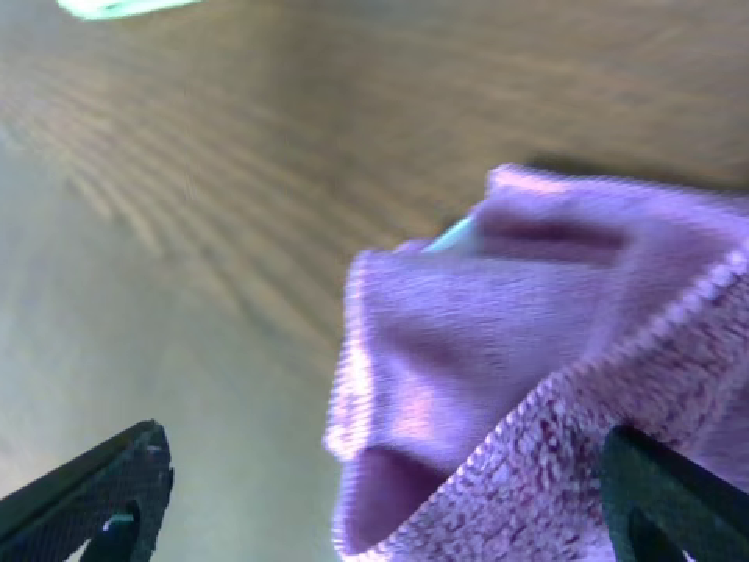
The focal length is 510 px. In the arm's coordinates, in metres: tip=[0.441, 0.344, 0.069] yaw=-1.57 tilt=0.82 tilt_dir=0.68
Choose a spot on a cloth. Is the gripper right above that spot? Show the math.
Cloth: pixel (542, 305)
Spot straight below the gripper: (476, 438)
Error right in the image ≈ 0.016 m
Error up in the image ≈ 0.034 m
Image right, in the arm's axes = (cos(yaw), sin(yaw)) = (cos(-1.57), sin(-1.57)) = (0.001, -1.000)
Image up, in the arm's axes = (-sin(yaw), cos(yaw)) = (1.000, 0.001)
Move = error right × image right + error up × image up = 0.016 × (0.001, -1.000) + 0.034 × (1.000, 0.001) = (0.034, -0.016) m
New position = tip + move = (0.441, 0.344) + (0.034, -0.016) = (0.475, 0.328) m
Length of the move = √(0.034² + (-0.016)²) = 0.038 m
Lined up (within 0.02 m)? 0.038 ≥ 0.02, so no
